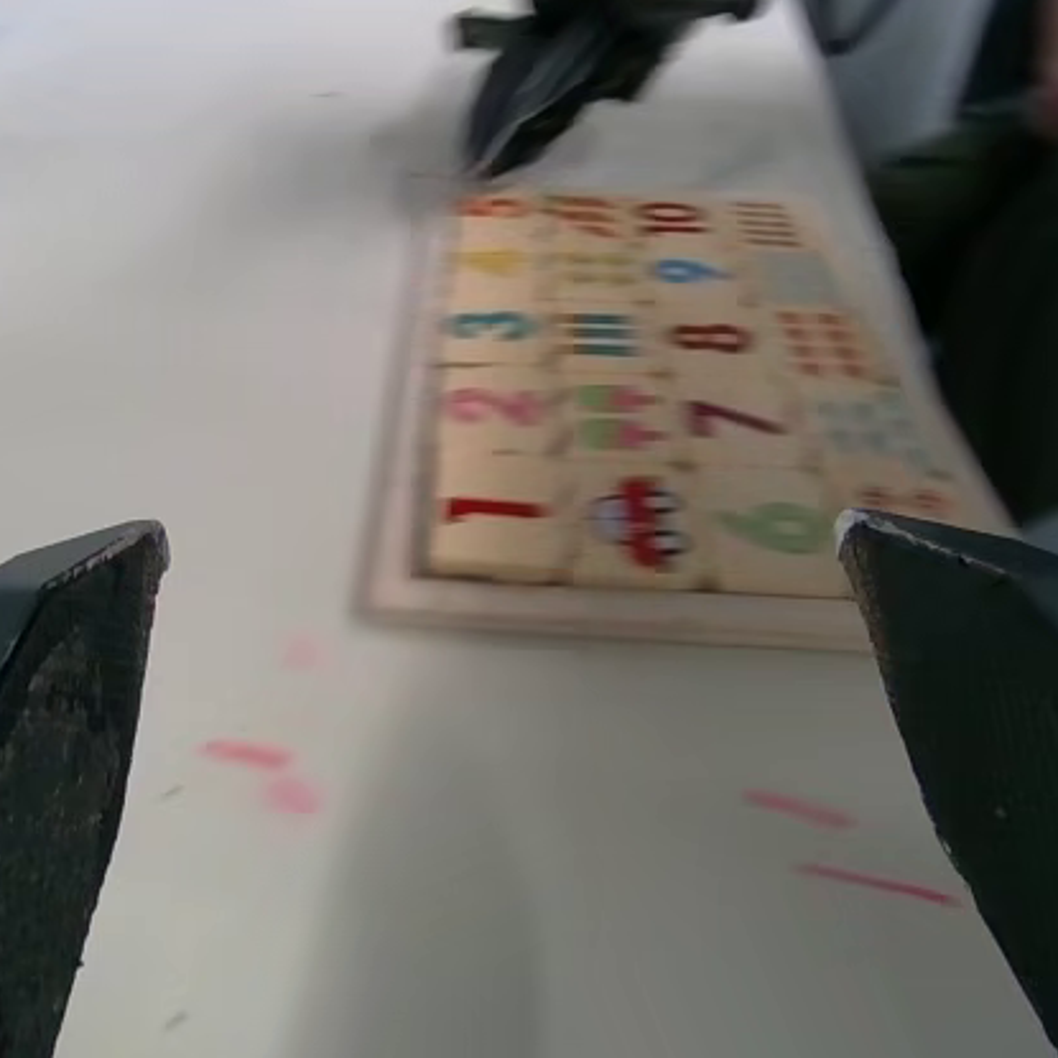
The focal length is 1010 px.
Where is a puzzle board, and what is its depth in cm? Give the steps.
Location: (651, 401)
Edges: (402, 401), (954, 436)
Size in the image = √((954 − 402)² + (436 − 401)²) = 553 px
Actual size ≈ 12.9 cm
Distance from the camera = focal length × actual size ÷ size in the image = 1010 × 12.9 ÷ 553 = 23.6 cm
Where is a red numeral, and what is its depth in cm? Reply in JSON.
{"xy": [702, 414], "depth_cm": 23.3}
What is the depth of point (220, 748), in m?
0.17
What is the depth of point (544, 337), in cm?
26.2
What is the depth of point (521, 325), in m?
0.27
